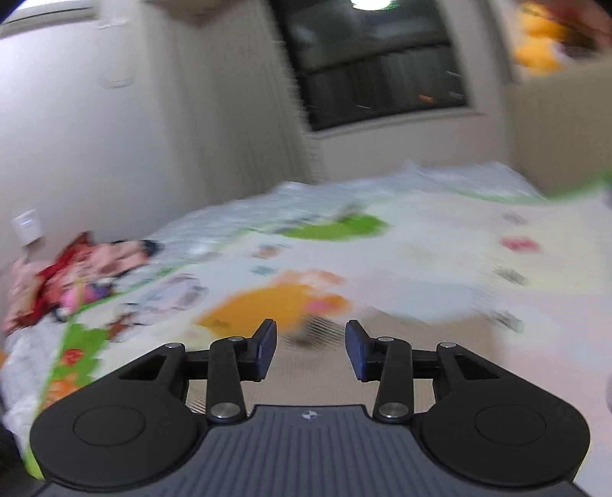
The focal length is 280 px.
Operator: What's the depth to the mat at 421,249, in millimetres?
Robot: That's 462 mm.
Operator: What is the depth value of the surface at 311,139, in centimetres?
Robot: The camera is 209 cm from the surface at 311,139.
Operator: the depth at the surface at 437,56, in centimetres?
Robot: It's roughly 153 cm from the lens.
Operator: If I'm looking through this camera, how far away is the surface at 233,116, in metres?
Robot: About 2.18 m.
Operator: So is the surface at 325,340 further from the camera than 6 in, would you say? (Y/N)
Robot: Y
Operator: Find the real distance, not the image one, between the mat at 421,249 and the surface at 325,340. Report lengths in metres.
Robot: Estimated: 0.28 m.
